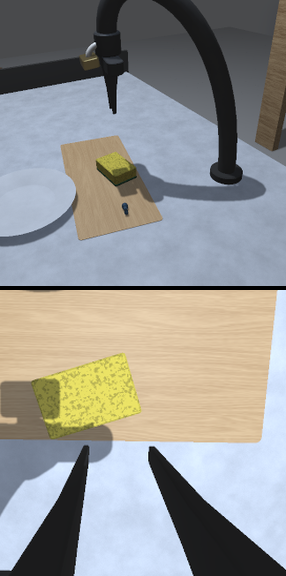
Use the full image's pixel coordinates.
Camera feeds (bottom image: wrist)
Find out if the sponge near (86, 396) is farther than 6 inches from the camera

yes

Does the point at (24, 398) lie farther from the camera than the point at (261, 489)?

no

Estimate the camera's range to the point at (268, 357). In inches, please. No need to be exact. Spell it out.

thirteen inches

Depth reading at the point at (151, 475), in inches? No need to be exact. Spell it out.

fourteen inches

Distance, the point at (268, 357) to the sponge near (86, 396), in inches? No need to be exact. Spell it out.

nine inches

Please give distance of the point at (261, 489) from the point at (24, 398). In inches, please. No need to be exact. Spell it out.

thirteen inches

